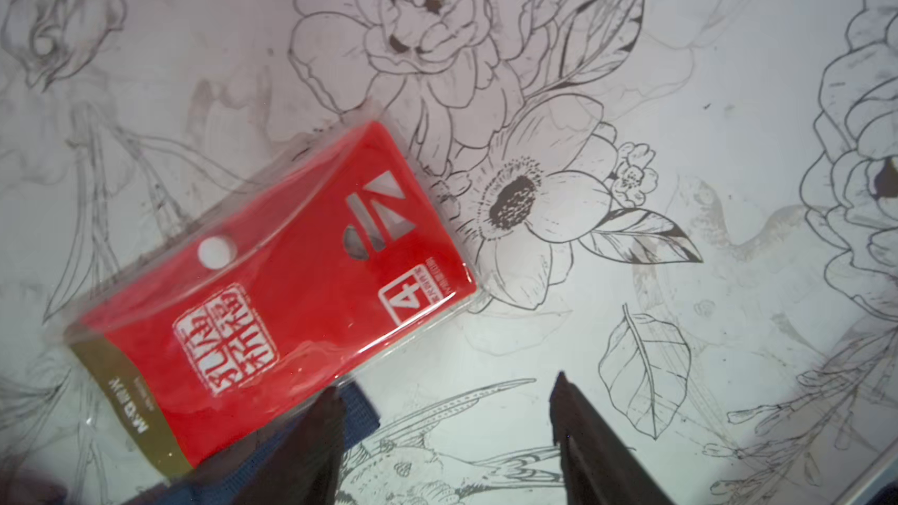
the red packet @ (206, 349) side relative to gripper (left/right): left
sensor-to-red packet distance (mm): 151
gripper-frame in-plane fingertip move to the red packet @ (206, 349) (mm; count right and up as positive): [-101, -32]
